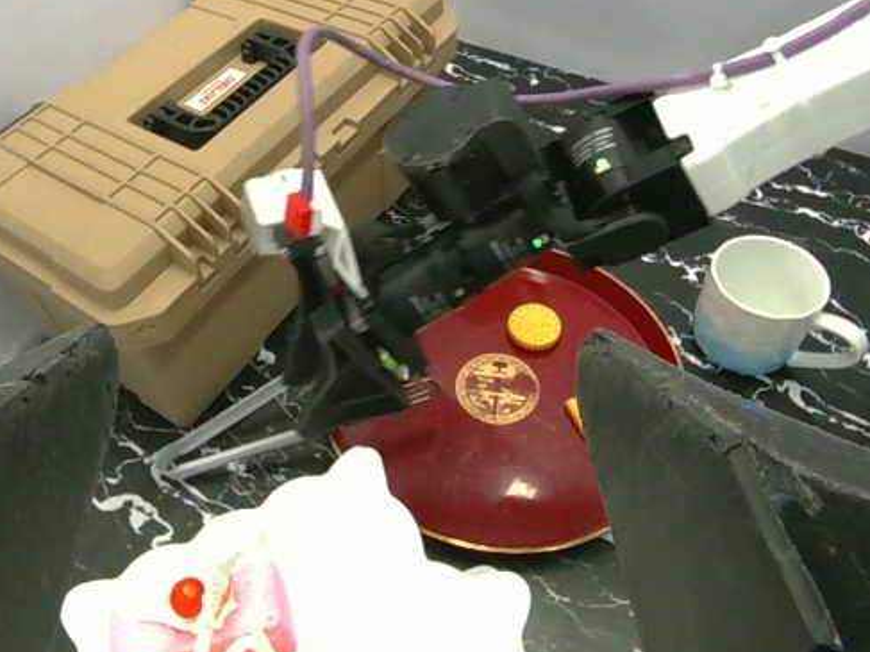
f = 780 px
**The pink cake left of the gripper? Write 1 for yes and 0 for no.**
1

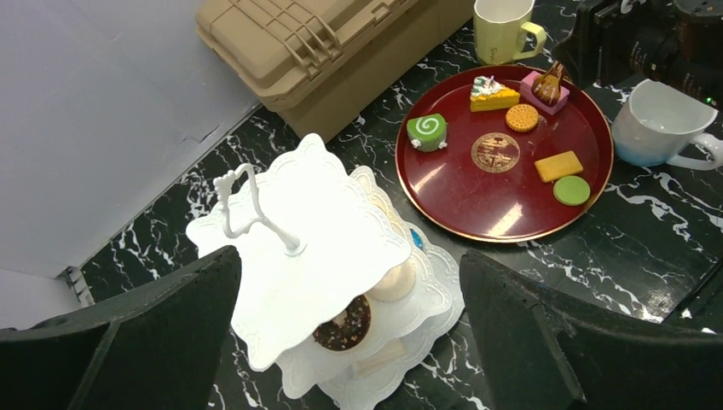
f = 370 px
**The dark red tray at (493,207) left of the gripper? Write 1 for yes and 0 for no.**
0

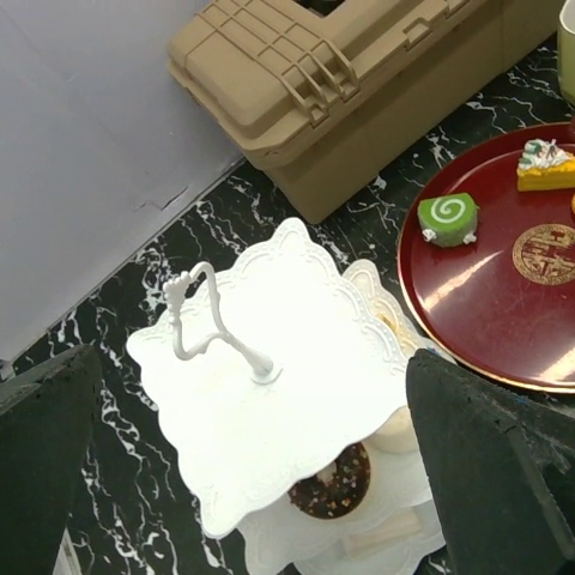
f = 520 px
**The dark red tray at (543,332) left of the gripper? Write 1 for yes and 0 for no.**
0

